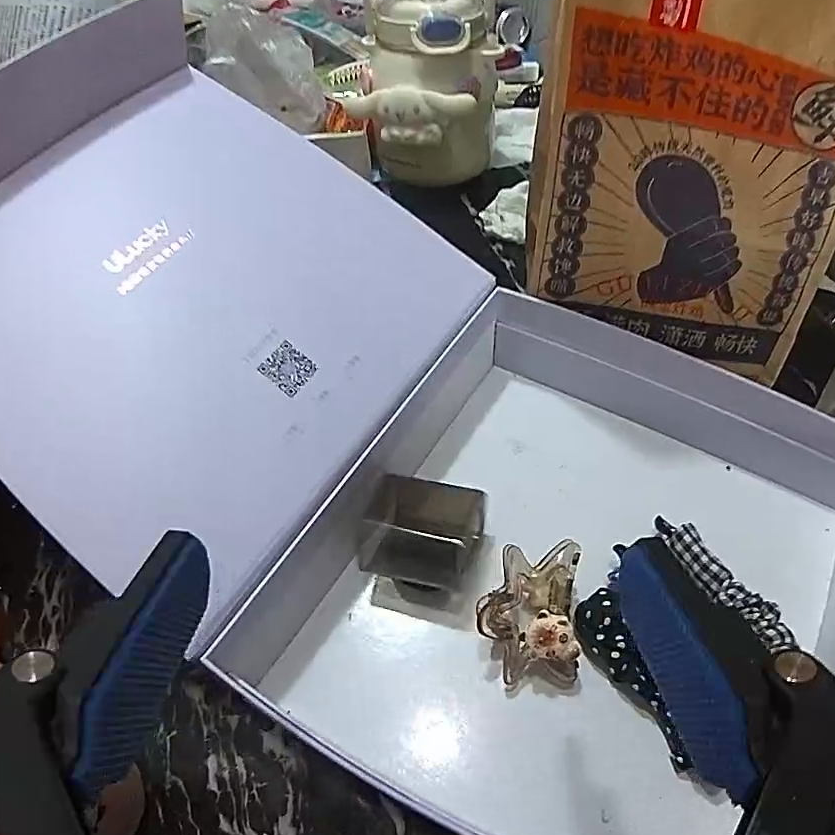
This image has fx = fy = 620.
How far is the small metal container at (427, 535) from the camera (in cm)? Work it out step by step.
Real span ≈ 4.5 cm
Edges: (412, 589), (431, 480)
Apparent span = √((431 - 412)² + (589 - 480)²) = 111 px
Distance = focal length · real span / apparent span = 620 · 4.5 / 111 = 25.1 cm
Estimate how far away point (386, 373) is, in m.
0.260
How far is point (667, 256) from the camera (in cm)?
27.1
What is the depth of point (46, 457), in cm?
19.9
